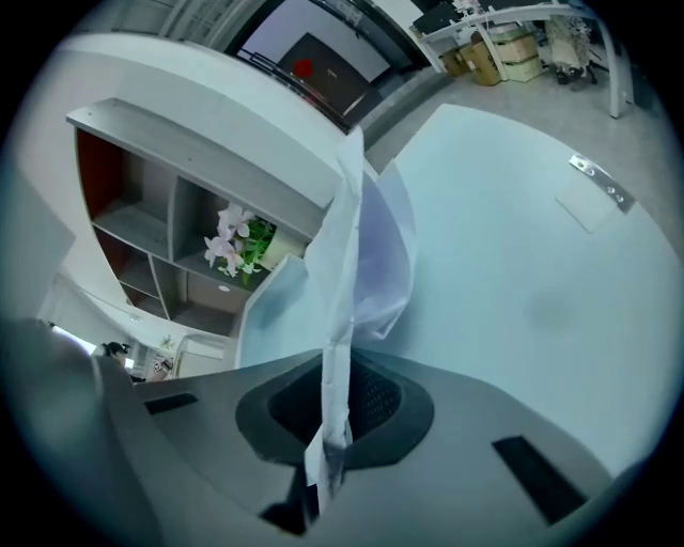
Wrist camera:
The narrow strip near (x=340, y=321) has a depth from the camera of 0.079 meters.
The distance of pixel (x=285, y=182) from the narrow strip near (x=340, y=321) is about 0.344 meters.
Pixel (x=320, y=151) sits 0.308 meters from the camera.
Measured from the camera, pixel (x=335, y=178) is 0.326 meters away.
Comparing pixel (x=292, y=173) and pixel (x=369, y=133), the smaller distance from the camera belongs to pixel (x=292, y=173).
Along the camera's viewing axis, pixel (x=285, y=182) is 0.315 meters out.
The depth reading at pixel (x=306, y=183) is 0.326 meters.
